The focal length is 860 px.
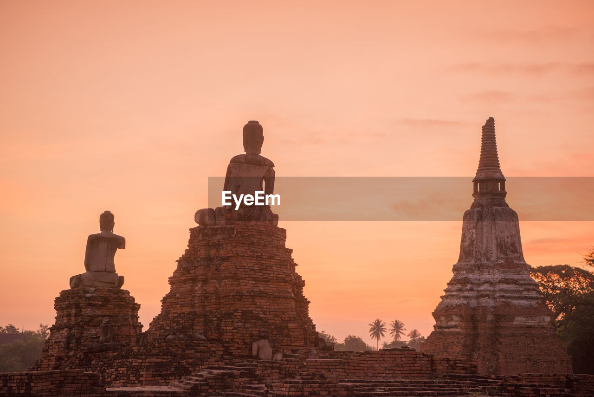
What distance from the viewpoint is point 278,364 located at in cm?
2066

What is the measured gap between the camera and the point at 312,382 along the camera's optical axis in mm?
17750

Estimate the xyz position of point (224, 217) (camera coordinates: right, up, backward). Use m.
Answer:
(-2.05, -0.54, -24.30)

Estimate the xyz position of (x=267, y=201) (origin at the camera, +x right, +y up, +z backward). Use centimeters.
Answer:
(-87, -10, -2500)

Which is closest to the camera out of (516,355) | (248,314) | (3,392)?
(3,392)

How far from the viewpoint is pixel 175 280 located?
24.4 meters

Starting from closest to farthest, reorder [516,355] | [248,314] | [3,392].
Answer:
[3,392] → [248,314] → [516,355]

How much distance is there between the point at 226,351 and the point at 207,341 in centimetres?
56

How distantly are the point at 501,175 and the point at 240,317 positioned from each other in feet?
76.7

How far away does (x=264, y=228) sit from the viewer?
24.0m

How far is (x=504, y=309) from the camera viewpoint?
3925 centimetres

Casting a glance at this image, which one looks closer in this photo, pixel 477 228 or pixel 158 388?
pixel 158 388

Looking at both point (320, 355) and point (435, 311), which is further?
point (435, 311)

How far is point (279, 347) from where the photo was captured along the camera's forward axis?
73.6 ft

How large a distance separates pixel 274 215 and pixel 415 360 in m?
6.36

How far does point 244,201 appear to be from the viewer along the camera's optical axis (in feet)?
80.9

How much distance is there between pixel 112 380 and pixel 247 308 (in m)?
3.90

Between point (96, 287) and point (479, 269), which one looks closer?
point (96, 287)

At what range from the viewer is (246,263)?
76.3 ft

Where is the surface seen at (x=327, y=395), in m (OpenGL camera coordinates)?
(0.63, -4.04, -17.62)

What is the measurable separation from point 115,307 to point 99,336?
1156mm

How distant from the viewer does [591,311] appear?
4247 centimetres

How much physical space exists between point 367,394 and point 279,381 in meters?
2.02
